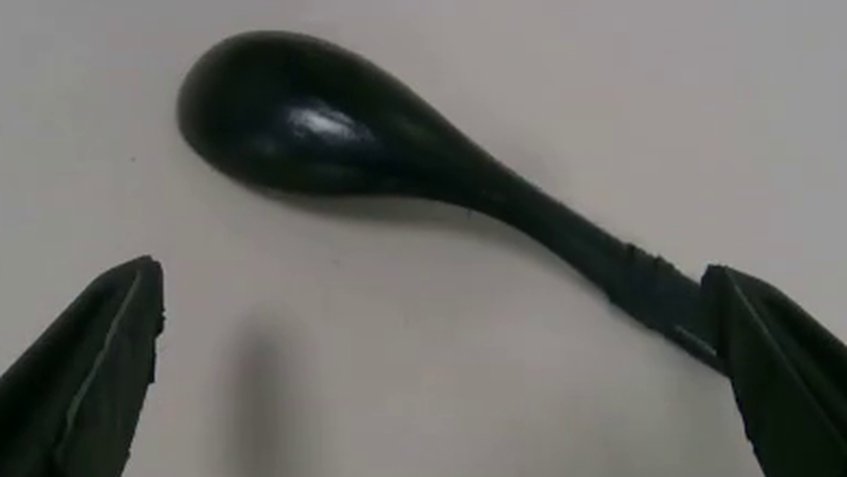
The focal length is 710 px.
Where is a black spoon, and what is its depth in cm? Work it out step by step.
Location: (301, 118)
Opposite edges: (190, 74), (670, 263)
Size in the image = sqrt((670 - 190)^2 + (263 - 74)^2) = 516 px
Physical size ≈ 12.9 cm
Distance from the camera = focal length * physical size / size in the image = 710 * 12.9 / 516 = 17.8 cm
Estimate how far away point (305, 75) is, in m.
0.17
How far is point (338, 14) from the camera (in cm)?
18.9
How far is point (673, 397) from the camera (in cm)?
18.2
